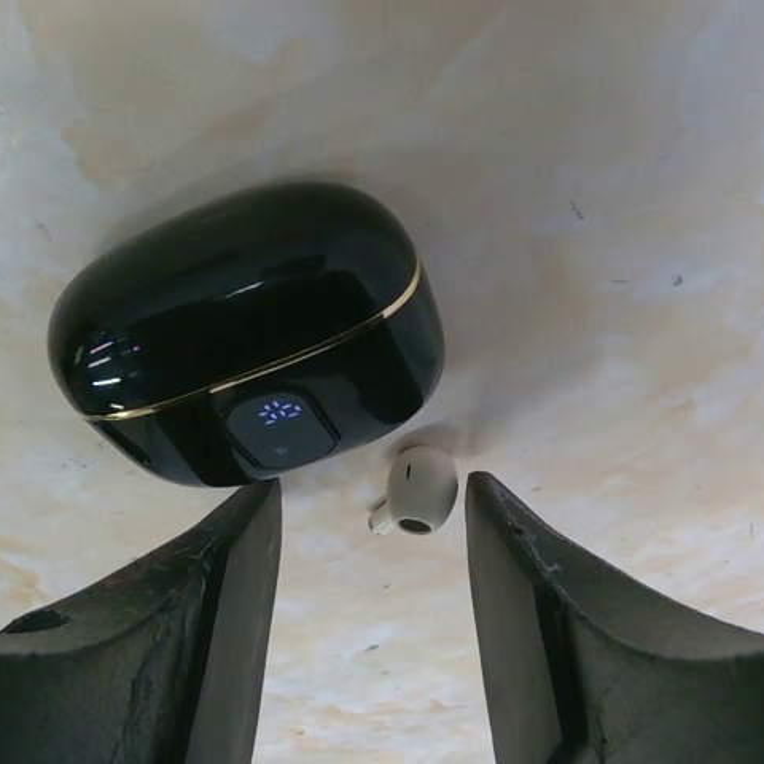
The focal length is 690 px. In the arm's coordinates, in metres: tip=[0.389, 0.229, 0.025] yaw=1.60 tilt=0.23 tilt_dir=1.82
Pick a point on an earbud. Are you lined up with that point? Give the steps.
Earbud: pixel (419, 486)
Going straight down, the gripper lands at: (373, 481)
Offset right in the picture ≈ 0.008 m
Offset up in the picture ≈ 0.003 m
Picture right, in the arm's axes = (cos(yaw), sin(yaw)) = (cos(1.60), sin(1.60)) = (-0.029, 1.000)
Picture up, in the arm's axes = (-sin(yaw), cos(yaw)) = (-1.000, -0.029)
Move = offset right · picture right + offset up · picture up = 0.008 · (-0.029, 1.000) + 0.003 · (-1.000, -0.029) = (-0.003, 0.008) m
New position = tip + move = (0.389, 0.229) + (-0.003, 0.008) = (0.386, 0.237) m
Length of the move = √((-0.003)² + 0.008²) = 0.009 m
Lined up (within 0.02 m)? 0.009 < 0.02, so yes
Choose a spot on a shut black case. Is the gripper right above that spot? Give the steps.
Shut black case: pixel (242, 327)
Going straight down, the gripper lands at: (373, 481)
Offset right in the picture ≈ -0.020 m
Offset up in the picture ≈ 0.065 m
Picture right, in the arm's axes = (cos(yaw), sin(yaw)) = (cos(1.60), sin(1.60)) = (-0.029, 1.000)
Picture up, in the arm's axes = (-sin(yaw), cos(yaw)) = (-1.000, -0.029)
Move = offset right · picture right + offset up · picture up = -0.020 · (-0.029, 1.000) + 0.065 · (-1.000, -0.029) = (-0.064, -0.022) m
New position = tip + move = (0.389, 0.229) + (-0.064, -0.022) = (0.325, 0.207) m
Length of the move = √((-0.064)² + (-0.022)²) = 0.068 m
Lined up (within 0.02 m)? 0.068 ≥ 0.02, so no
